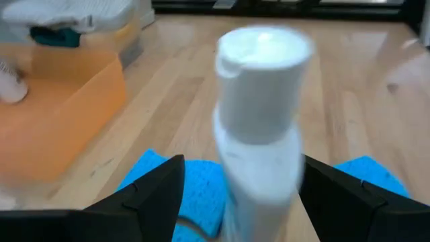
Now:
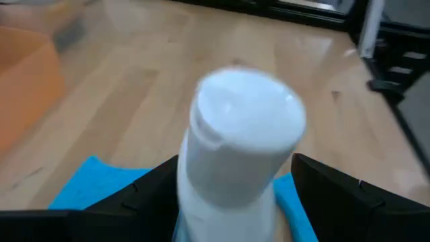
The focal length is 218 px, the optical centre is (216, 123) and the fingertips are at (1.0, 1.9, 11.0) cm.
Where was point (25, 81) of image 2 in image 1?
[98, 90]
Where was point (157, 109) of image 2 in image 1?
[204, 110]
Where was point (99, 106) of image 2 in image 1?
[155, 110]
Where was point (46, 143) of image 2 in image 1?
[113, 140]
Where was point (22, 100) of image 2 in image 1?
[96, 105]
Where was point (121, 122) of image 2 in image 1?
[173, 122]
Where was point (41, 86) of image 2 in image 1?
[110, 94]
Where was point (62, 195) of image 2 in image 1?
[125, 182]
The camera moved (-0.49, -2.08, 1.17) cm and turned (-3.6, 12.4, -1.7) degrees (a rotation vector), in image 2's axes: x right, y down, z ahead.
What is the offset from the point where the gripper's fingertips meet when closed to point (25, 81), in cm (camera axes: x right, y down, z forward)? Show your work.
Match in image 1: (98, 90)
Lens distortion: small
Corrected for the turn = (98, 90) rotated by (3.6, -12.4, 1.7) degrees = (27, 64)
Shift in y = 64 - 81 = -17 px
Pixels from centre = 64 - 123 = -59 px
Depth = (focal length * move down - pixels from centre * move ahead) / shift = (218 * (-2.08) - (-59) * 1.17) / (-17) = (-453.44 - (-69.03)) / (-17) = -384.41 / (-17) = 22.6 cm
Right of the camera: about -20.1 cm
Down from the camera: about -4.4 cm
Offset = (right, down, depth) - fingertips = (-20.1, -4.4, 22.6) - (1.0, 1.9, 11.0) = (-21.1, -6.3, 11.6) cm
Between the fingers? no
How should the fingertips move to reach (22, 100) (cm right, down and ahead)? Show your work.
Match in image 1: (96, 105)
Lens distortion: small
Corrected for the turn = (96, 105) rotated by (3.6, -12.4, 1.7) degrees = (24, 82)
Shift in y = 82 - 100 = -18 px
Pixels from centre = 82 - 123 = -41 px
Depth = (focal length * move down - pixels from centre * move ahead) / shift = (218 * (-2.08) - (-41) * 1.17) / (-18) = (-453.44 - (-47.97)) / (-18) = -405.47 / (-18) = 22.5 cm
Right of the camera: about -20.3 cm
Down from the camera: about -2.4 cm
Offset = (right, down, depth) - fingertips = (-20.3, -2.4, 22.5) - (1.0, 1.9, 11.0) = (-21.3, -4.3, 11.5) cm
Between the fingers? no
